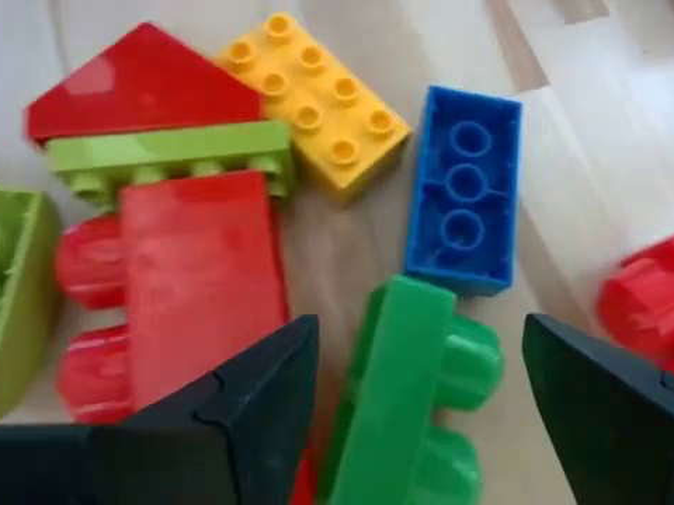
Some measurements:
Along the gripper's pointing direction, the small green brick at (106,162) lies ahead of the fingertips by 2.6 centimeters.
Aligning the fingers with the small green brick at (106,162), as seen in the wrist camera, takes a vertical move of 3.8 centimeters up.
